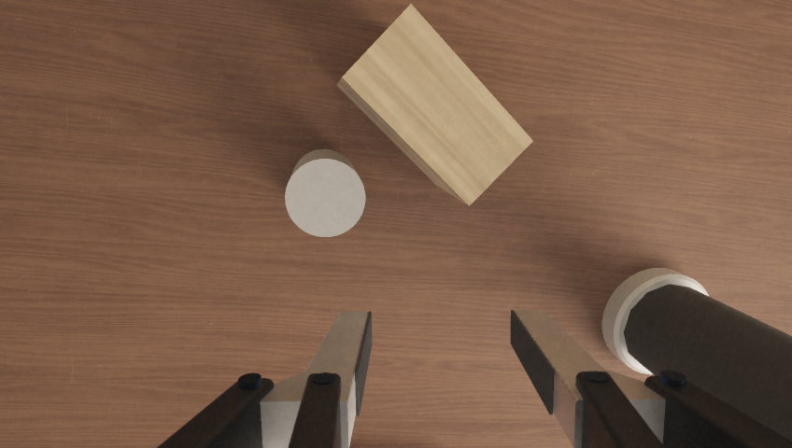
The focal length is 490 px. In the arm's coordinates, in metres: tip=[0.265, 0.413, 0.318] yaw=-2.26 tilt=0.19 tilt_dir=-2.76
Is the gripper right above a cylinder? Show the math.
Cylinder: at (324, 194)
Spot straight below the gripper: (370, 200)
Error right in the picture: about -0.034 m
Error up in the picture: about 0.019 m
Picture right, in the arm's axes = (cos(yaw), sin(yaw)) = (cos(-2.26), sin(-2.26)) = (-0.636, -0.772)
Picture up, in the arm's axes = (-sin(yaw), cos(yaw)) = (0.772, -0.636)
Move = error right * picture right + error up * picture up = -0.034 * (-0.636, -0.772) + 0.019 * (0.772, -0.636) = (0.036, 0.014) m
Goal = tip + move = (0.265, 0.413) + (0.036, 0.014) = (0.301, 0.427) m
Length of the move = sqrt(0.036^2 + 0.014^2) = 0.039 m
Lined up (within 0.02 m)? 0.039 >= 0.02, so no
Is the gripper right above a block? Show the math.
Block: at (434, 108)
Spot straight below the gripper: (370, 200)
Error right in the picture: about 0.030 m
Error up in the picture: about 0.066 m
Picture right, in the arm's axes = (cos(yaw), sin(yaw)) = (cos(-2.26), sin(-2.26)) = (-0.636, -0.772)
Picture up, in the arm's axes = (-sin(yaw), cos(yaw)) = (0.772, -0.636)
Move = error right * picture right + error up * picture up = 0.030 * (-0.636, -0.772) + 0.066 * (0.772, -0.636) = (0.032, -0.065) m
Goal = tip + move = (0.265, 0.413) + (0.032, -0.065) = (0.297, 0.348) m
Length of the move = sqrt(0.032^2 + (-0.065)^2) = 0.072 m
Lined up (within 0.02 m)? 0.072 >= 0.02, so no
